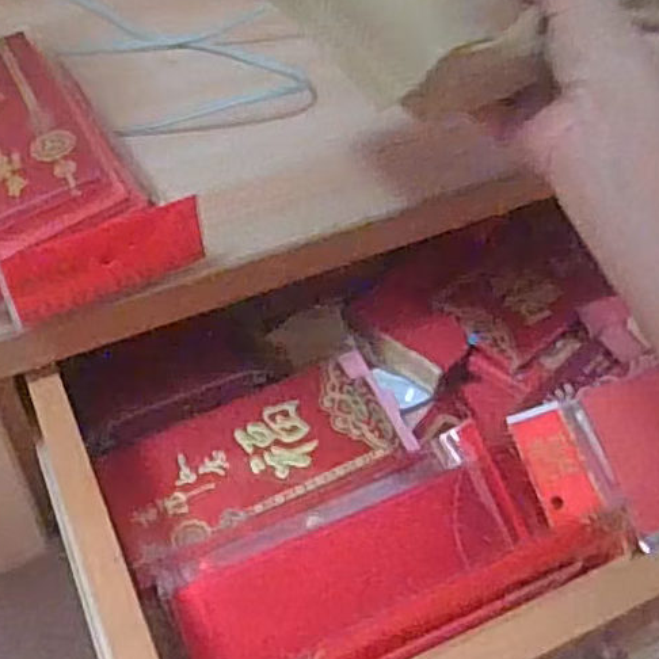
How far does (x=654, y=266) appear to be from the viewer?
0.314 m

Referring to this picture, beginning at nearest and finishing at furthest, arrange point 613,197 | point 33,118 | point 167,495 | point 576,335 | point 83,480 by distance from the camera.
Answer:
point 613,197, point 83,480, point 33,118, point 167,495, point 576,335

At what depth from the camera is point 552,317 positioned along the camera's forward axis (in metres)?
0.557

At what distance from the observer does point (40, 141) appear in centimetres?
40.9

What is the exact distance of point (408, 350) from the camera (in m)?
0.552

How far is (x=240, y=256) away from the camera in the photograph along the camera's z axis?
1.435ft

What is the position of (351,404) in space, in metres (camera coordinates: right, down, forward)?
(0.013, 0.047, 0.523)

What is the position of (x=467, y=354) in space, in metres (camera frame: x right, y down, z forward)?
(0.089, 0.016, 0.551)

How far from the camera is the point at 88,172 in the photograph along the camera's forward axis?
0.392 metres

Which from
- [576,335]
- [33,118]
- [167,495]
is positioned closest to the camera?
[33,118]

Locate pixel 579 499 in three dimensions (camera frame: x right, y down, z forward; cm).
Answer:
(13.1, 9.0, 44.9)

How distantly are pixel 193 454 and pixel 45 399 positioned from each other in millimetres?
116

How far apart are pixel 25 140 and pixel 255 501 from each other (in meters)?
0.237

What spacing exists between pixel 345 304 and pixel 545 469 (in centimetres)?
18.2

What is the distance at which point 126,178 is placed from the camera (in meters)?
0.401

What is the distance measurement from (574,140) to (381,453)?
0.764ft

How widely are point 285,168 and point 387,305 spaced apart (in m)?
0.122

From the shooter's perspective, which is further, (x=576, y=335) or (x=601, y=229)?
(x=576, y=335)

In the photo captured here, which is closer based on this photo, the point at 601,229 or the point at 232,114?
the point at 601,229

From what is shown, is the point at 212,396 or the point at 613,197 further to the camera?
the point at 212,396

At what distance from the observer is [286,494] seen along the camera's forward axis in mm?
486

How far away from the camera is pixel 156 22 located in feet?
2.661

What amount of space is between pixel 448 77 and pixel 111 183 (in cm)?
16.4
